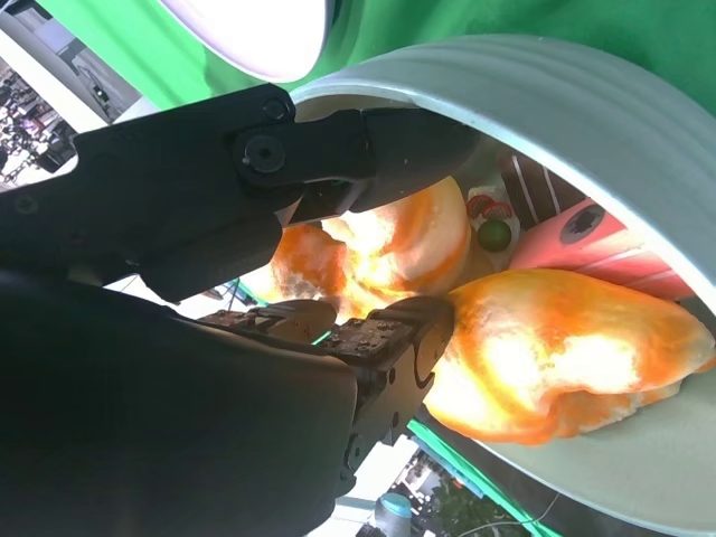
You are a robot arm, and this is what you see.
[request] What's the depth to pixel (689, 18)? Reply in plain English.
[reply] Roughly 105 millimeters from the viewpoint.
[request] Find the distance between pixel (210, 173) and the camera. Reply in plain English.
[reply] It's roughly 74 millimeters from the lens.
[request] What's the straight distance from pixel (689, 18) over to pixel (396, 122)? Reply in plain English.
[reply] I get 80 millimeters.
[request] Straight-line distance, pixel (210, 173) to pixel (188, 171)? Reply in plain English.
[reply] My estimate is 4 millimeters.
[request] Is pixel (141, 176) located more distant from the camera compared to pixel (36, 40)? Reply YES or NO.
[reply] NO
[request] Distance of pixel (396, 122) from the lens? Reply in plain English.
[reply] 90 millimeters.
